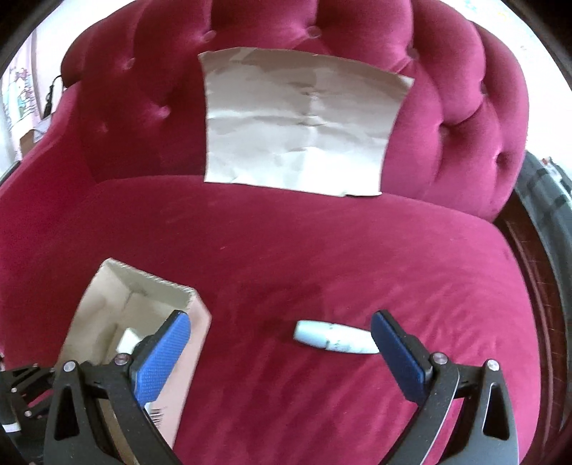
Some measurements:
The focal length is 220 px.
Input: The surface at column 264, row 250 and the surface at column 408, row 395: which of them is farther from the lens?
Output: The surface at column 264, row 250 is deeper.
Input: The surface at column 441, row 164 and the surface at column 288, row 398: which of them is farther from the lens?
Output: The surface at column 441, row 164 is deeper.
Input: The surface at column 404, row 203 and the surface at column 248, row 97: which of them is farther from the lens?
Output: The surface at column 404, row 203 is deeper.
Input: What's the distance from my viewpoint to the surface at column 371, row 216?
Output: Somewhere near 32.1 cm.
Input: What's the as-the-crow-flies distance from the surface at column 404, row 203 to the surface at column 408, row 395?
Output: It comes to 36.2 cm.
